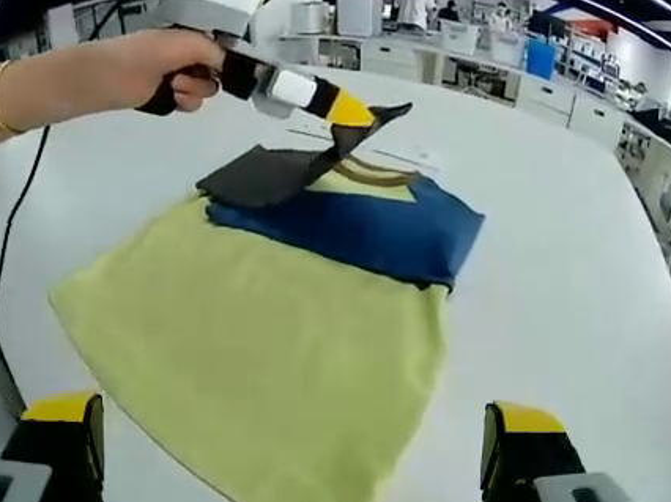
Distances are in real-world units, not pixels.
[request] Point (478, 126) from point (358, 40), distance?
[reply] 73.4 inches
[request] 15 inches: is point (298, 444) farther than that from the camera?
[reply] no
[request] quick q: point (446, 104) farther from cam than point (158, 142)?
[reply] yes
